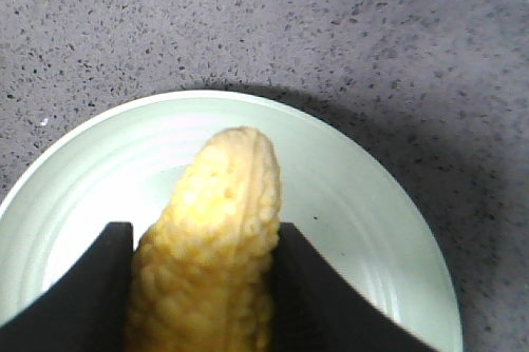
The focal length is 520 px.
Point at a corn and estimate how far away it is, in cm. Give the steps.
Pixel: (199, 306)
Opposite edges: (133, 261), (269, 268)
Span in pixels = sqrt((269 - 133)^2 + (268 - 261)^2) = 136 px
Actual span: about 2.6 cm
Distance from the camera = focal length * actual span / span in pixels = 520 * 2.6 / 136 = 9.9 cm
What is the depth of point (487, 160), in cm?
23.6
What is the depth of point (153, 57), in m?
0.257
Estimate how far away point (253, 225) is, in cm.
10.0
